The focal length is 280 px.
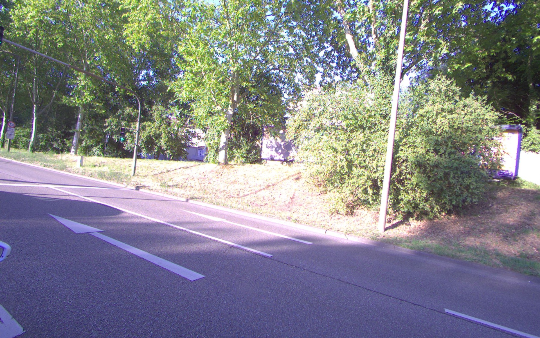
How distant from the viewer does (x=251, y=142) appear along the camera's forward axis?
24.8 metres

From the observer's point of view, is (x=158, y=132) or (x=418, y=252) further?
(x=158, y=132)

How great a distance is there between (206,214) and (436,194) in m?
8.10

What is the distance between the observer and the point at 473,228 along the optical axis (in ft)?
31.9

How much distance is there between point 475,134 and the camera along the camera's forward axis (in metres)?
10.3

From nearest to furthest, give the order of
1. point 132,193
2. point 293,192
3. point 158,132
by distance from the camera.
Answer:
1. point 132,193
2. point 293,192
3. point 158,132

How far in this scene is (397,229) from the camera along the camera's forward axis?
31.9 ft

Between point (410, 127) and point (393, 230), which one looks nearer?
point (393, 230)

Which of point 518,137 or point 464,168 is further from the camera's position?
point 518,137

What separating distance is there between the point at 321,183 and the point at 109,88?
3160 cm

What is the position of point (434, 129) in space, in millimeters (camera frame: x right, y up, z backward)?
(5827, 1588, -9870)

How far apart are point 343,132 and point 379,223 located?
5.12m

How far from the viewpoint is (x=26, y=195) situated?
27.4ft

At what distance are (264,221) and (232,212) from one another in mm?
1698

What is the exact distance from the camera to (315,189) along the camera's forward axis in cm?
1408

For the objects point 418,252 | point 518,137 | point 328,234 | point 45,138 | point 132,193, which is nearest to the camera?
point 418,252

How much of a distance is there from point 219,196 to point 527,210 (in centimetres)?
1262

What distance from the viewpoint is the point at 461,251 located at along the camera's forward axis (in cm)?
765

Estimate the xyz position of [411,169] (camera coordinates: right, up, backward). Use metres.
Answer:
(4.72, 0.23, -9.35)

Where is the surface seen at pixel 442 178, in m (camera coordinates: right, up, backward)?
(5.71, -0.05, -9.23)

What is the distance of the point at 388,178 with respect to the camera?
9259 mm

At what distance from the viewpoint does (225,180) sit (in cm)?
1650

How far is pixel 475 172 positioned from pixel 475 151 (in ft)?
3.71
